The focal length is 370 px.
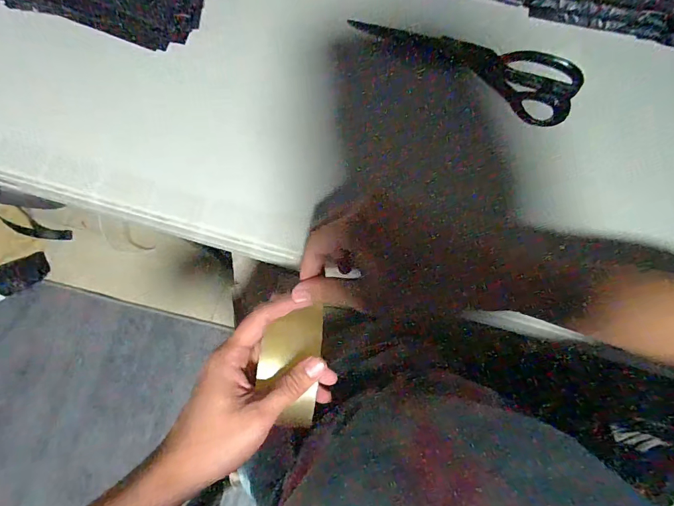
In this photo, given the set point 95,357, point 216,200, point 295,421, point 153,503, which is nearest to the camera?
point 153,503

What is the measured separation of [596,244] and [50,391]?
1.262 meters

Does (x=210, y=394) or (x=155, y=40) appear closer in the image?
(x=210, y=394)

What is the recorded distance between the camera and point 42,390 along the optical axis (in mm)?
994

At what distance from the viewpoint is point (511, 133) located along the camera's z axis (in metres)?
0.376

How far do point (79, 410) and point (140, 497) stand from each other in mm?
993

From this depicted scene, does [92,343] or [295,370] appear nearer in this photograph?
[295,370]

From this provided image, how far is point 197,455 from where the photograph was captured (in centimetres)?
25.2

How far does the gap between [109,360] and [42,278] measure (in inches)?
12.20

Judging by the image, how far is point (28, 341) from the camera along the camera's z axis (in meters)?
1.017

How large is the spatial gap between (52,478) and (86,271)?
54.3cm

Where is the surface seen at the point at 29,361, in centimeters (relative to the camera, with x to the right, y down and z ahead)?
(-83.4, 29.4, 100.6)

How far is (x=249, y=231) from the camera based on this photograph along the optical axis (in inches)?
13.56

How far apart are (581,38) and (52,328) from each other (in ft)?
4.399

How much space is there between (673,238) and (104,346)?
1.252 meters

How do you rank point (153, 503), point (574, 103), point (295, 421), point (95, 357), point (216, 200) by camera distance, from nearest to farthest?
point (153, 503), point (295, 421), point (216, 200), point (574, 103), point (95, 357)

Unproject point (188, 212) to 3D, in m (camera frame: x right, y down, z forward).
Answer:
(-0.136, -0.037, 0.341)

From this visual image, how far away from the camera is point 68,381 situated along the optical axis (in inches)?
39.75

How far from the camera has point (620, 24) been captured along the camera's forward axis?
1.263ft

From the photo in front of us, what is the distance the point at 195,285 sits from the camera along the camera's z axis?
41.65 inches

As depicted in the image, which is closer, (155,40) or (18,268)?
(155,40)

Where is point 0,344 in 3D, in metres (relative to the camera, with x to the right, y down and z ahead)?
(-0.916, 0.251, 1.011)

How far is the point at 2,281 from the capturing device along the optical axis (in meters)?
1.037
